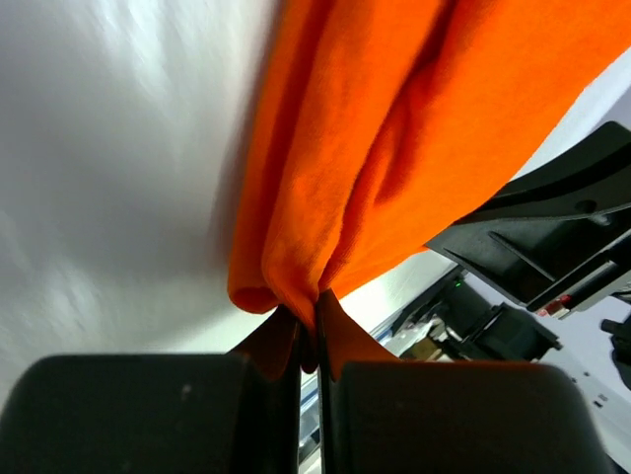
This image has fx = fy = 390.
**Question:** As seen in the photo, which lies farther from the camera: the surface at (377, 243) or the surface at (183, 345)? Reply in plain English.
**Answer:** Of the surface at (377, 243) and the surface at (183, 345), the more remote from the camera is the surface at (377, 243).

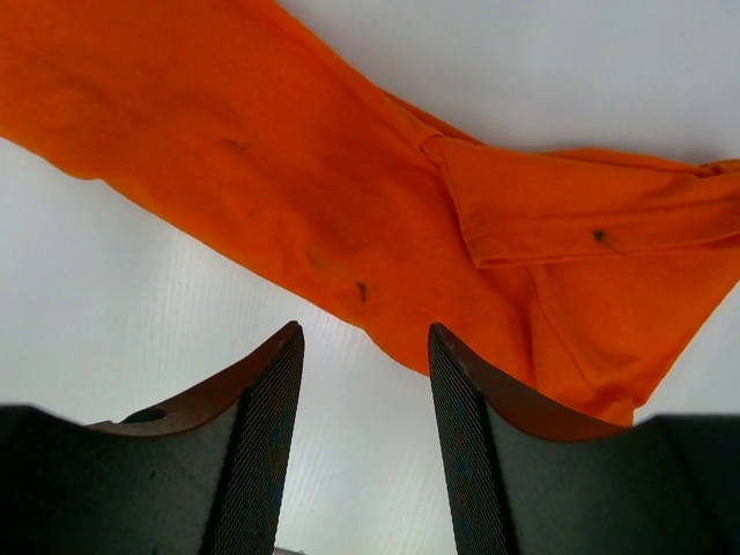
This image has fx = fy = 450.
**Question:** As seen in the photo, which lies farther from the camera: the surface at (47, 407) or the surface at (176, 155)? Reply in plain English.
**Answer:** Of the surface at (47, 407) and the surface at (176, 155), the more remote from the camera is the surface at (47, 407).

